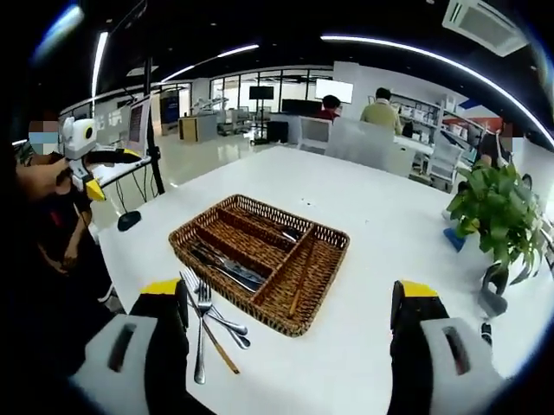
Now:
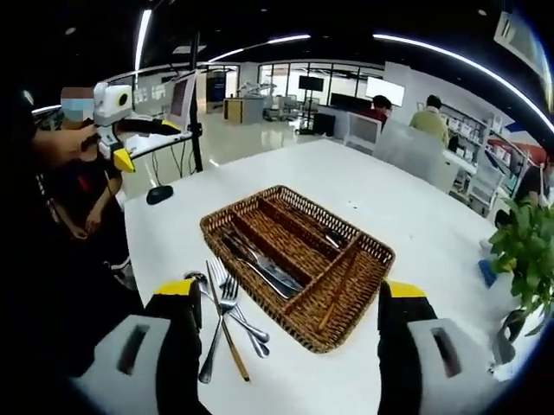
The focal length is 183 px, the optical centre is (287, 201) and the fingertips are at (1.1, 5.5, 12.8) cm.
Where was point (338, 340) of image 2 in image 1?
[308, 319]
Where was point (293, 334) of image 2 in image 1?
[266, 322]
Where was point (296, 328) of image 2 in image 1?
[267, 315]
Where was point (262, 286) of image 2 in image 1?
[232, 285]
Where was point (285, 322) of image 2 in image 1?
[257, 312]
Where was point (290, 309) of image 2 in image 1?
[259, 301]
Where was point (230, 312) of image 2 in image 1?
[208, 313]
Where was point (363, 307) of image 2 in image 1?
[326, 287]
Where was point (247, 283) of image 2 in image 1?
[217, 284]
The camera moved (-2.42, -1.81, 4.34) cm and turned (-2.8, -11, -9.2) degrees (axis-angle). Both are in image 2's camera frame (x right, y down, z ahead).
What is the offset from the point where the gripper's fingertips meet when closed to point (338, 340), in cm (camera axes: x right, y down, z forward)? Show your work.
In image 1: (308, 319)
Lens distortion: too large to triangulate
Depth by eye ~ 19.8 cm
Right of the camera ~ 7.3 cm
Down from the camera ~ 20.0 cm
From the fingertips = (right, down, depth) - fingertips = (7.3, 20.0, 19.8) - (1.1, 5.5, 12.8) = (6.2, 14.5, 7.0) cm
Would the fingertips close on that exact spot? no
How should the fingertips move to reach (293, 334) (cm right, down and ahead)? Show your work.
In image 1: (266, 322)
Lens distortion: too large to triangulate
Depth by eye ~ 22.4 cm
Right of the camera ~ 0.8 cm
Down from the camera ~ 20.3 cm
From the fingertips = (right, down, depth) - fingertips = (0.8, 20.3, 22.4) - (1.1, 5.5, 12.8) = (-0.3, 14.8, 9.6) cm
Would the fingertips close on that exact spot? no
